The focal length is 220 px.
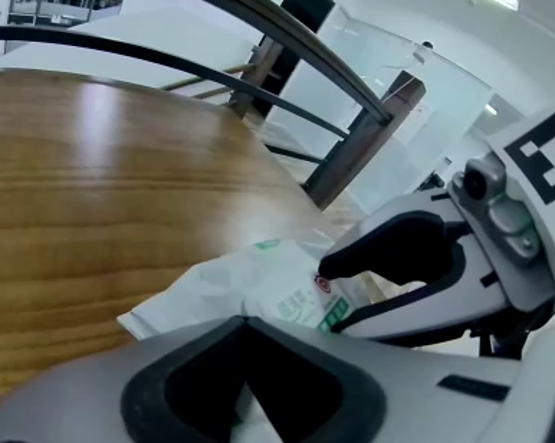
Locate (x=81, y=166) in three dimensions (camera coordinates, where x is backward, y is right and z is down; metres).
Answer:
(-0.148, -0.181, -0.052)

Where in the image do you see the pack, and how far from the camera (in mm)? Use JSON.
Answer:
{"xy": [268, 286], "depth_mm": 138}

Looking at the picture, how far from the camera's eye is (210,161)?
0.921 feet

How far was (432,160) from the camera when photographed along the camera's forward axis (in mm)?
2572

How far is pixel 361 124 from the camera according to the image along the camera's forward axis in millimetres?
1050

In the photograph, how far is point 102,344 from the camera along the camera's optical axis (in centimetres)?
8.8

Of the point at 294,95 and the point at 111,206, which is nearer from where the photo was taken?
the point at 111,206

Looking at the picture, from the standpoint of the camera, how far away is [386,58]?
278.8 cm

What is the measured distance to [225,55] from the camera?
170.5cm

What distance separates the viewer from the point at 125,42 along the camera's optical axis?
1.032 feet

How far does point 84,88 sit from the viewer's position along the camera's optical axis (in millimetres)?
225

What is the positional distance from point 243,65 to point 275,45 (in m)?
0.377

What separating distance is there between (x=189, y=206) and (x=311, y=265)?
4.97 inches

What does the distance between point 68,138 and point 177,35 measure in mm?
1935

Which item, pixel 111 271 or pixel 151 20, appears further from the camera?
pixel 151 20

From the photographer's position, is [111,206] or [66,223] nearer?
[66,223]

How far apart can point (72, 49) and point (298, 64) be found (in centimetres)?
350.9

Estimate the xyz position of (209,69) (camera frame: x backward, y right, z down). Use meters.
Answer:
(-0.477, -0.166, -0.402)
